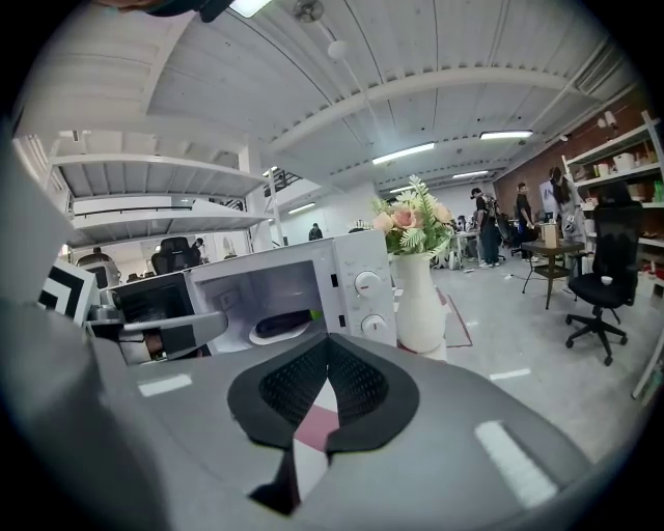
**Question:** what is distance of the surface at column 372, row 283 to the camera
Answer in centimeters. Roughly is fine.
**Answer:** 22 centimeters

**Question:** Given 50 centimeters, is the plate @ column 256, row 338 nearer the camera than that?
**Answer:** Yep

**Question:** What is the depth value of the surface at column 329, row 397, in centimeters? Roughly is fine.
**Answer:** 20 centimeters

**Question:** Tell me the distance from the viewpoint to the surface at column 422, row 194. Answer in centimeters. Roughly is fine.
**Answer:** 21 centimeters

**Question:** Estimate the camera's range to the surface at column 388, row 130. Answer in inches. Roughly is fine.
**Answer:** 89 inches

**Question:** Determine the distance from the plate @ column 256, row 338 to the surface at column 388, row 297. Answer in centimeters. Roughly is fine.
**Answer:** 30 centimeters

